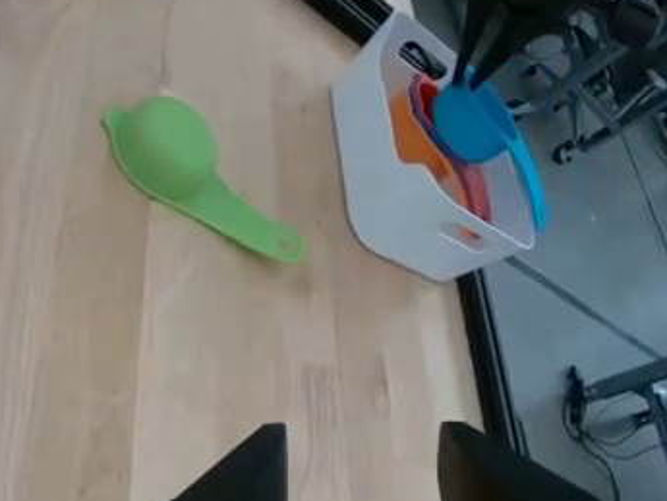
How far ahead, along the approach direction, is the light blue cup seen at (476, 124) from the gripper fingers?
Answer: 16.1 inches or so.
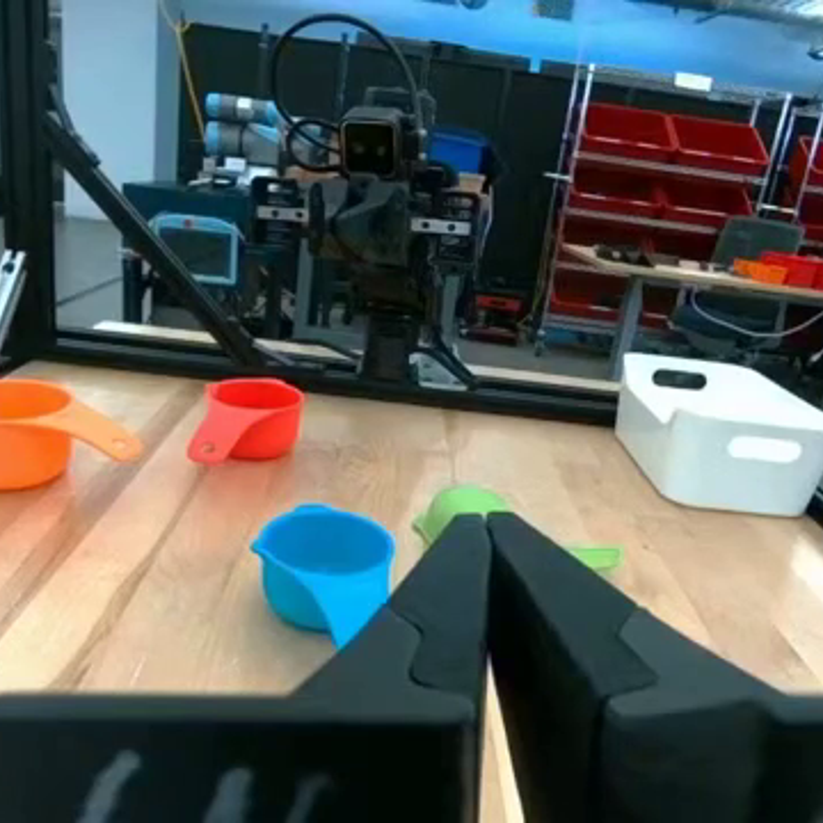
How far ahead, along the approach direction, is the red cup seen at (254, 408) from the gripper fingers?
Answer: 16.3 inches or so.
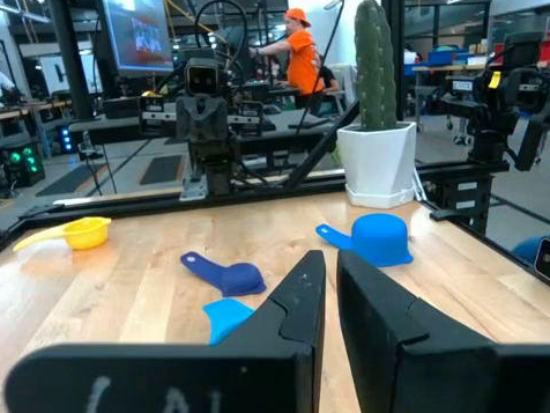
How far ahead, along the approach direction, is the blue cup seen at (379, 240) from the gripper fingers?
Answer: 13.1 inches or so.
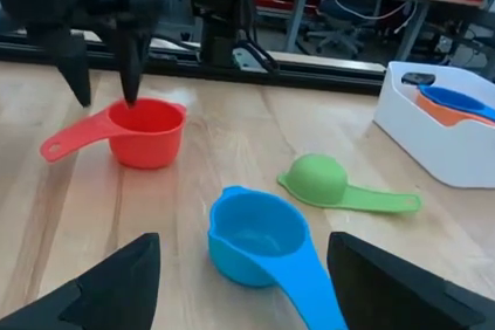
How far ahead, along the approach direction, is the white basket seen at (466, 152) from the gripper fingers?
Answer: 11.3 inches or so.
